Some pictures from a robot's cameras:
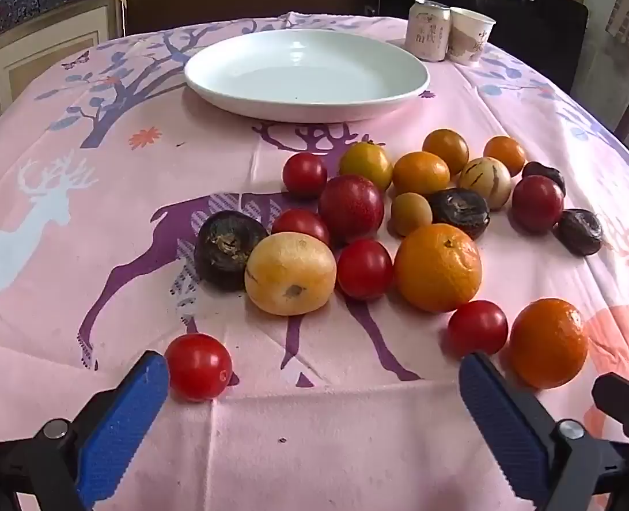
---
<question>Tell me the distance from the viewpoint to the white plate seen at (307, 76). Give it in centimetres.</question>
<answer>Somewhere near 36.2 cm.</answer>
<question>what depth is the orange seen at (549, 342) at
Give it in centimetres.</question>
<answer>Around 13.1 cm.</answer>
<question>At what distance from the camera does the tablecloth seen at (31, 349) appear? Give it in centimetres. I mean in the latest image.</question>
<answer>It's about 14.9 cm away.</answer>
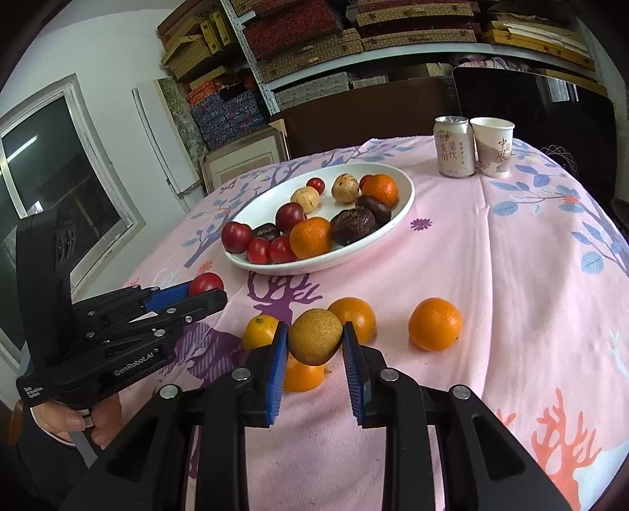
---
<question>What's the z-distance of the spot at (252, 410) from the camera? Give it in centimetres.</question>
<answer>Its depth is about 6.1 cm.</answer>
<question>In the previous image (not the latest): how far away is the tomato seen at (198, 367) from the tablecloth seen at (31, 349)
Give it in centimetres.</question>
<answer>About 11.6 cm.</answer>
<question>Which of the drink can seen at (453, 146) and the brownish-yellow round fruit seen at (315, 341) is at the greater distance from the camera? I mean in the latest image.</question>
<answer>Probably the drink can.</answer>
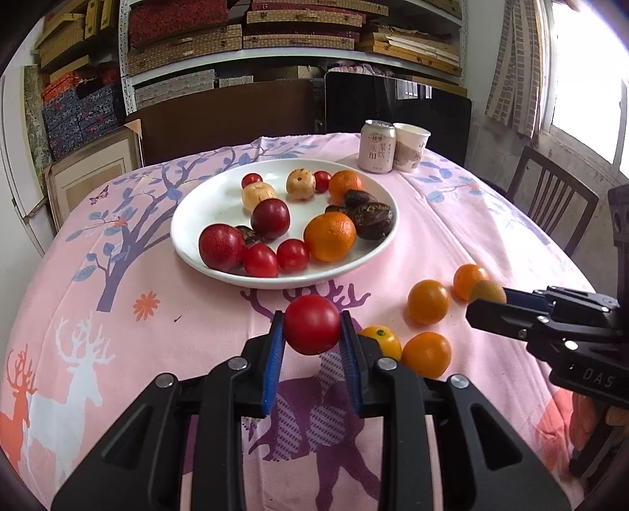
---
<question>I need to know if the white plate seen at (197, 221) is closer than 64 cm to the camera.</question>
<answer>yep</answer>
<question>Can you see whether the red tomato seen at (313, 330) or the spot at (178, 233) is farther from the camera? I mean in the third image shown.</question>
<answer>The spot at (178, 233) is the more distant one.</answer>
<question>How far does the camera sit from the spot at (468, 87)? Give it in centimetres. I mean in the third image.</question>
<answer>Somewhere near 100.7 cm.</answer>
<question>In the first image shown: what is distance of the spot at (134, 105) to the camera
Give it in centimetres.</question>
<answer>Estimated at 32.4 cm.</answer>
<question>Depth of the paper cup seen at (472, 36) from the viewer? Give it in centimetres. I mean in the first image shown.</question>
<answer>The depth is 41.1 cm.</answer>
